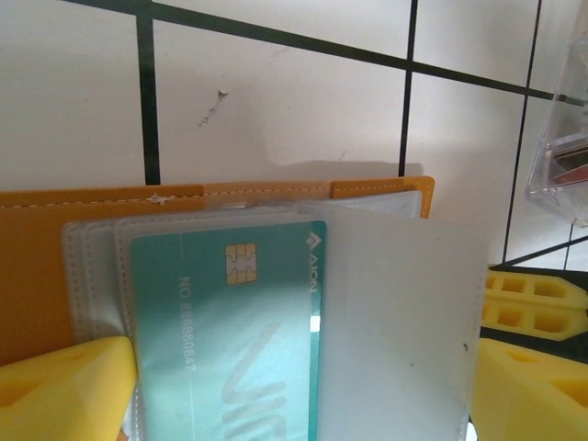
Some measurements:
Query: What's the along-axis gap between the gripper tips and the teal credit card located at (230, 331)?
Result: 0.007 m
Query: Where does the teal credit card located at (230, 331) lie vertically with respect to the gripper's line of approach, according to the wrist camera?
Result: 0.002 m up
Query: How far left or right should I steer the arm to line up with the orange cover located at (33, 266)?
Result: 0.060 m to the left
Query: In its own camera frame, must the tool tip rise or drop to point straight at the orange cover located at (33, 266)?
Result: up
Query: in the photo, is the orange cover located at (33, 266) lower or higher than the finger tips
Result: higher
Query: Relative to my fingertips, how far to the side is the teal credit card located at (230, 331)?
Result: 0.018 m to the left
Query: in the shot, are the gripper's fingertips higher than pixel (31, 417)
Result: yes
